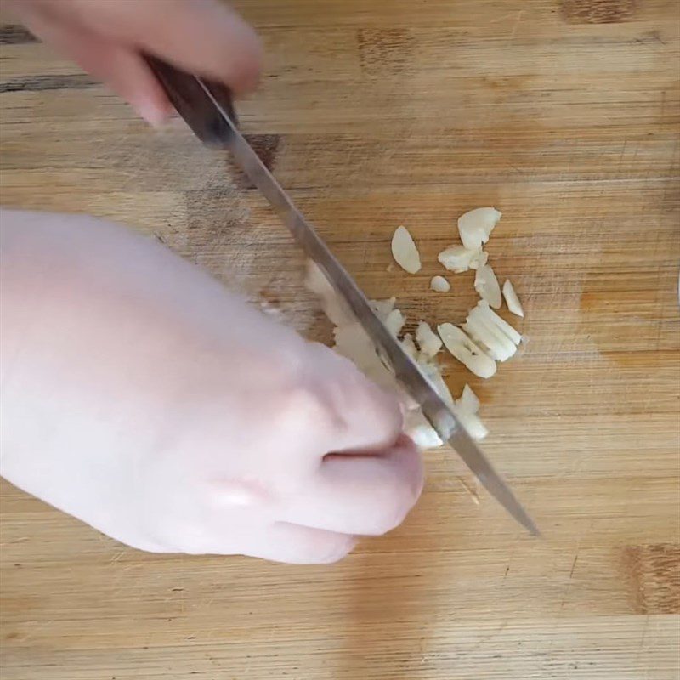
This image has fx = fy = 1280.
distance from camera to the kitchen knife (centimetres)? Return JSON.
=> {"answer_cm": 44.5}
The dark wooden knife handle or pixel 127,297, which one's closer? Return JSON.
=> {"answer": "pixel 127,297"}
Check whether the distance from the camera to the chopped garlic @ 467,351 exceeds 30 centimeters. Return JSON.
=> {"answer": true}
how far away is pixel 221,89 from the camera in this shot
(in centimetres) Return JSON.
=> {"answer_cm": 43.8}
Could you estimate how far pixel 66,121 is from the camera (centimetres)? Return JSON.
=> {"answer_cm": 46.5}
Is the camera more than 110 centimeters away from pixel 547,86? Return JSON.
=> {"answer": false}
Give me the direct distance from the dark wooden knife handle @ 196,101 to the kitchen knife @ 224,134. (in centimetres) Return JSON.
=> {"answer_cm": 1.5}
